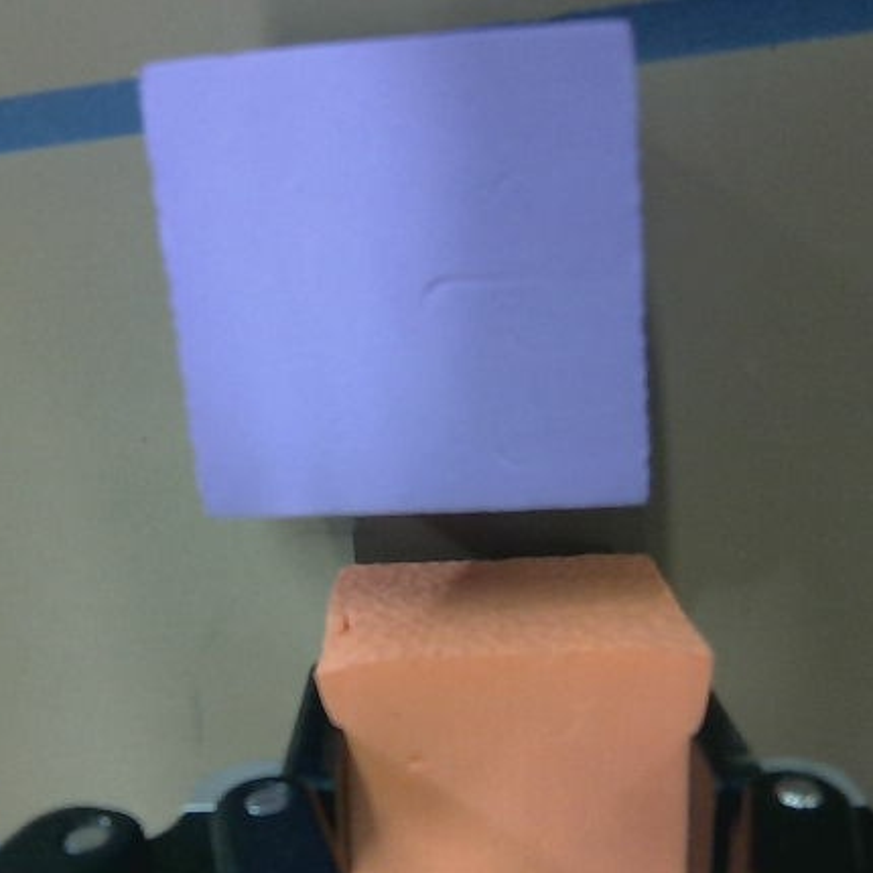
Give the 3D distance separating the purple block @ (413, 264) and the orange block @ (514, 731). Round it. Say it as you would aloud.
Six centimetres.
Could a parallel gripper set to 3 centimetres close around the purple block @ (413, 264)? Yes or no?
No.
